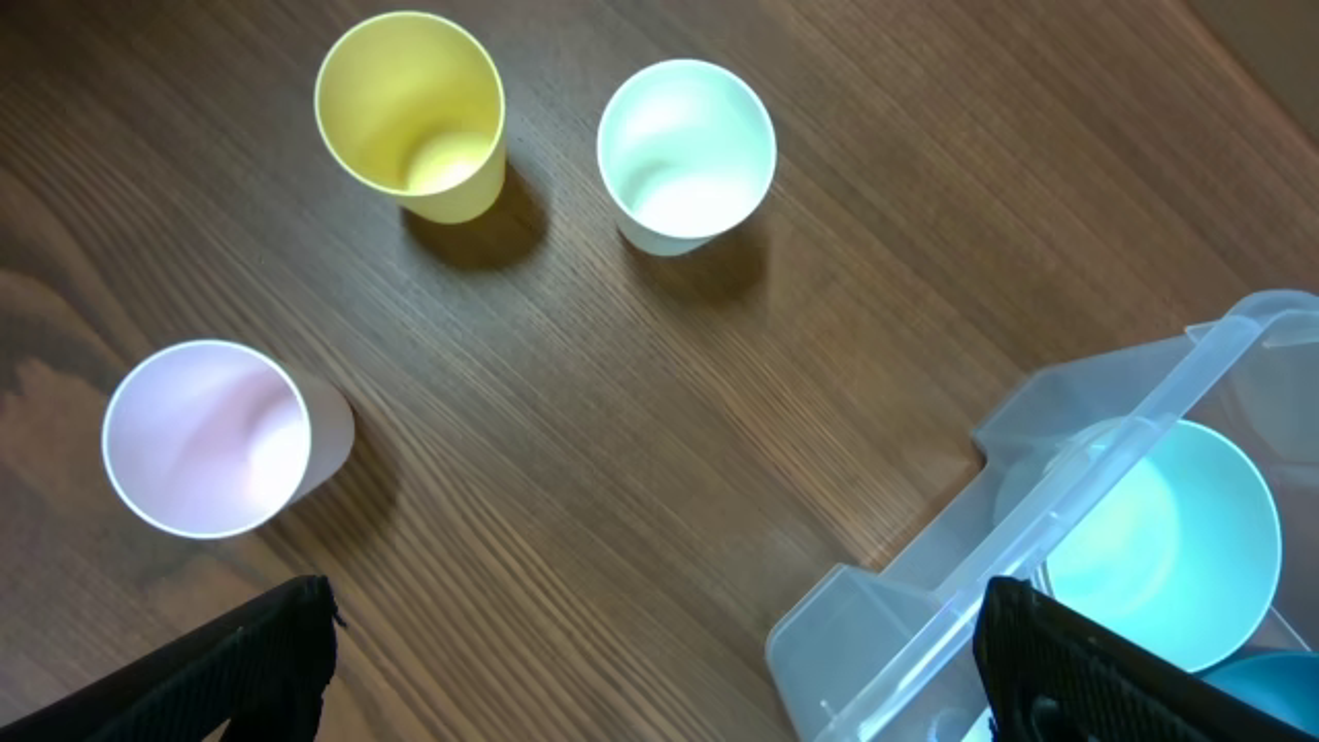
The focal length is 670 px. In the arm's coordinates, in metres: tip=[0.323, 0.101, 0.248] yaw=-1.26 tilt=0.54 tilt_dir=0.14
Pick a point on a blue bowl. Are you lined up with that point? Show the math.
Blue bowl: at (1270, 681)
Where the gripper would land: (606, 471)
Offset right in the image ≈ 0.318 m
Offset up in the image ≈ -0.094 m
Image right, in the arm's axes = (cos(yaw), sin(yaw)) = (cos(-1.26), sin(-1.26)) = (0.306, -0.952)
Image up, in the arm's axes = (-sin(yaw), cos(yaw)) = (0.952, 0.306)
Move = offset right × image right + offset up × image up = 0.318 × (0.306, -0.952) + (-0.094) × (0.952, 0.306) = (0.008, -0.332) m
New position = tip + move = (0.323, 0.101) + (0.008, -0.332) = (0.331, -0.231) m
Length of the move = √(0.008² + (-0.332)²) = 0.332 m
Lined up (within 0.02 m)? 0.332 ≥ 0.02, so no
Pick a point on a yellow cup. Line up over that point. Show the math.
Yellow cup: at (409, 89)
Where the gripper would land: (606, 471)
Offset right in the image ≈ -0.098 m
Offset up in the image ≈ 0.182 m
Image right, in the arm's axes = (cos(yaw), sin(yaw)) = (cos(-1.26), sin(-1.26)) = (0.306, -0.952)
Image up, in the arm's axes = (-sin(yaw), cos(yaw)) = (0.952, 0.306)
Move = offset right × image right + offset up × image up = -0.098 × (0.306, -0.952) + 0.182 × (0.952, 0.306) = (0.143, 0.149) m
New position = tip + move = (0.323, 0.101) + (0.143, 0.149) = (0.466, 0.250) m
Length of the move = √(0.143² + 0.149²) = 0.207 m
Lined up before the move (within 0.02 m)? 0.207 ≥ 0.02, so no
